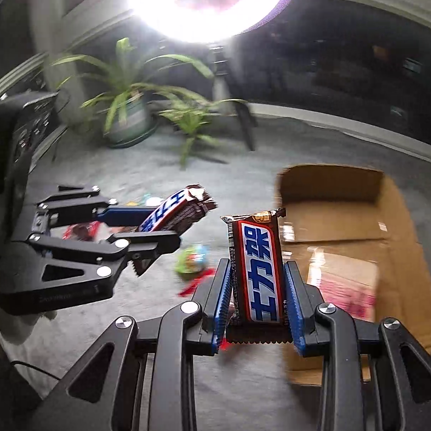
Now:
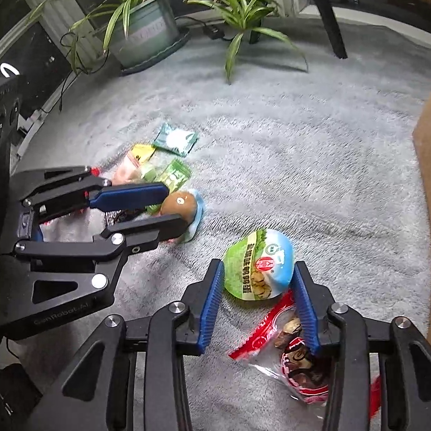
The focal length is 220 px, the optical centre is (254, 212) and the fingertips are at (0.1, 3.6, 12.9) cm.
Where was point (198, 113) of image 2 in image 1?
[165, 189]
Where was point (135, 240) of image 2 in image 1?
[136, 248]
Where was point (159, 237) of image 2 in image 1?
[157, 249]
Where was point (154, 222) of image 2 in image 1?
[153, 235]
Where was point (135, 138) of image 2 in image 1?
[127, 199]
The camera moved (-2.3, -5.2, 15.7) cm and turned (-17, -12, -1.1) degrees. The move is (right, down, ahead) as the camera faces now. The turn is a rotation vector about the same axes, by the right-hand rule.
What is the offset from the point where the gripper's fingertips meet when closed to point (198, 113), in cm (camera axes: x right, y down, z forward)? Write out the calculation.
In image 1: (165, 189)
Lens distortion: too large to triangulate
Depth ~ 18.7 cm
Right of the camera ~ -5.3 cm
Down from the camera ~ -9.4 cm
From the fingertips = (right, down, depth) - fingertips = (-5.3, -9.4, 18.7) - (0.1, 3.6, 12.9) = (-5.4, -13.0, 5.8) cm
Between the fingers? no
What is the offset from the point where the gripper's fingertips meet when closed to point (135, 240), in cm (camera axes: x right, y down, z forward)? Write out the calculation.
In image 1: (136, 248)
Lens distortion: too large to triangulate
Depth ~ 11.1 cm
Right of the camera ~ -6.8 cm
Down from the camera ~ 1.6 cm
From the fingertips = (right, down, depth) - fingertips = (-6.8, 1.6, 11.1) - (0.1, 3.6, 12.9) = (-6.9, -2.0, -1.8) cm
Between the fingers? no
